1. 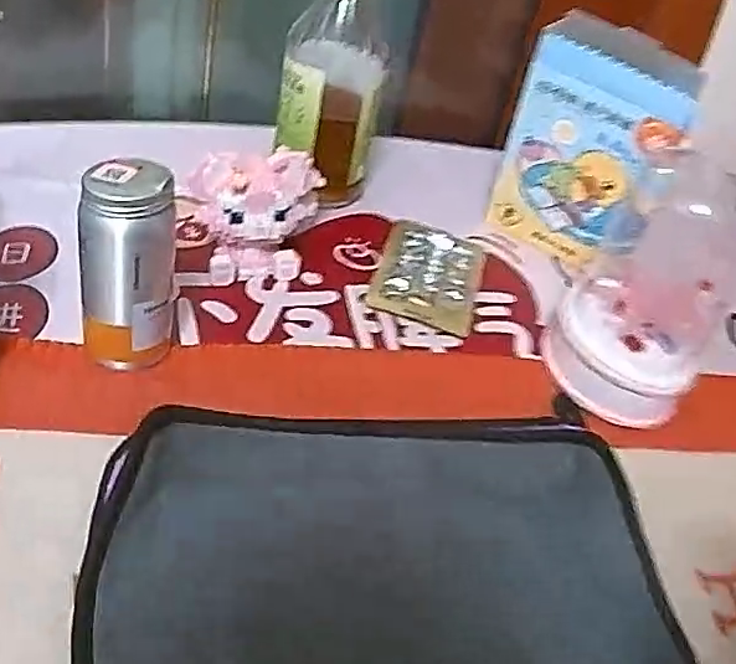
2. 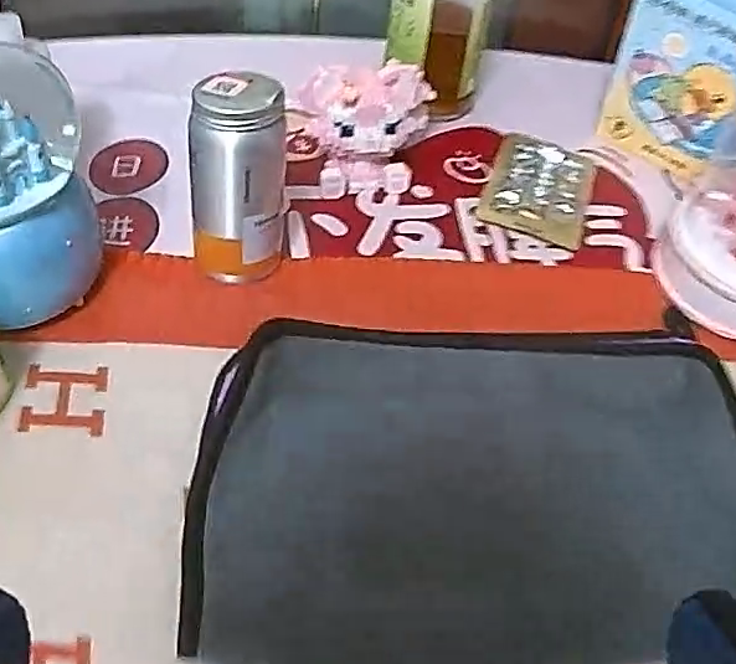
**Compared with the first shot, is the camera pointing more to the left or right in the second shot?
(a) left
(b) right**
(a)

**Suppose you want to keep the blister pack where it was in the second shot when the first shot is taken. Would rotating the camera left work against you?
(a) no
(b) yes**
(a)

